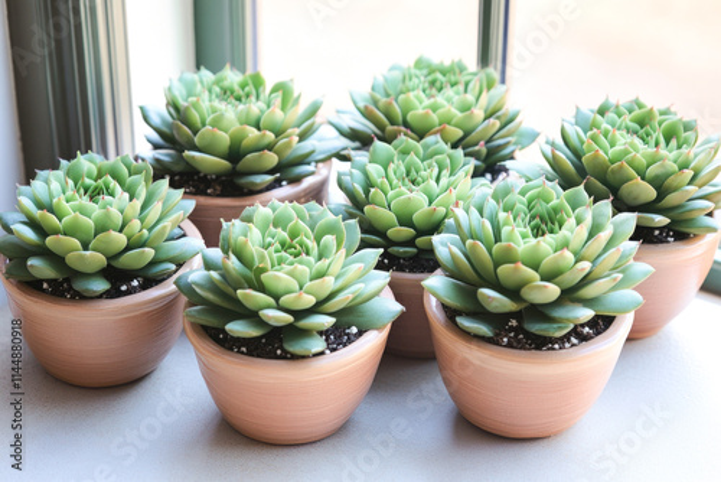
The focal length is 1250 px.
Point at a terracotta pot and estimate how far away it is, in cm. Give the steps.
Pixel: (289, 387)
Edges: (208, 388), (371, 383)
Apparent size = sqrt((371 - 208)^2 + (388 - 383)^2) = 163 px
True size ≈ 8.7 cm
Depth = focal length * true size / apparent size = 1250 * 8.7 / 163 = 66.7 cm
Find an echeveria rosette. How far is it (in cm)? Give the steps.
Pixel: (535, 260)
Edges: (440, 260), (648, 266)
Apparent size = sqrt((648 - 440)^2 + (266 - 260)^2) = 208 px
True size ≈ 10.9 cm
Depth = focal length * true size / apparent size = 1250 * 10.9 / 208 = 65.5 cm
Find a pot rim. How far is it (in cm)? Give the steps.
Pixel: (521, 354)
Edges: (431, 331), (625, 338)
Apparent size = sqrt((625 - 431)^2 + (338 - 331)^2) = 194 px
True size ≈ 10.3 cm
Depth = focal length * true size / apparent size = 1250 * 10.3 / 194 = 66.4 cm
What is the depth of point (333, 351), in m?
0.665
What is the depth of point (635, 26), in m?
0.854
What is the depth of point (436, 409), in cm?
72.7
